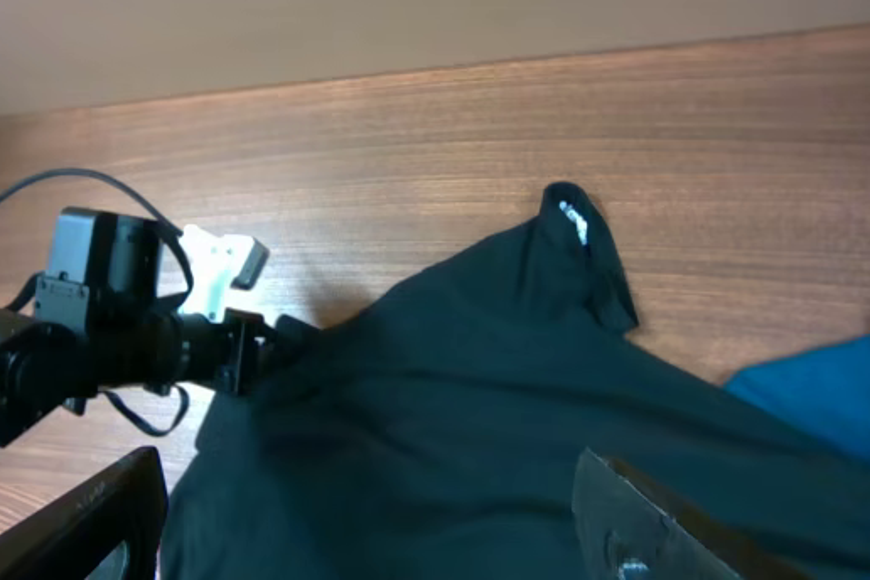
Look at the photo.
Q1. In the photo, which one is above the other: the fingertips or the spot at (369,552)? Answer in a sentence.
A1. The fingertips appear above the spot at (369,552) in the photo.

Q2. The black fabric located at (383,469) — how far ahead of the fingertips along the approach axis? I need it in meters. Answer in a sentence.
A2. The gripper's remaining advance to be level with the black fabric located at (383,469) is 0.286 meters.

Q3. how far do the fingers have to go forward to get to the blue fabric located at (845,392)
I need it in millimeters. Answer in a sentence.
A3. The forward offset of the blue fabric located at (845,392) from the gripper's fingertips along the gripper's pointing direction is 245 millimeters.

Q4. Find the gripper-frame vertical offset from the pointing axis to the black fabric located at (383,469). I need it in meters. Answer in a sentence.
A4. In the gripper frame, the vertical correction needed to align with the black fabric located at (383,469) is 0.276 meters down.

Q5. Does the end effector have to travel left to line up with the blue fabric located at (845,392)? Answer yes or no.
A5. no

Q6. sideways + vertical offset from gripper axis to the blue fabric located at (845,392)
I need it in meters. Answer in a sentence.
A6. The sideways and vertical offset from the gripper's axis to the blue fabric located at (845,392) is 0.327 meters right and 0.163 meters down.

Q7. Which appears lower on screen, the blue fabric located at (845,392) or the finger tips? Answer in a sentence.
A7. The finger tips are lower in the image.

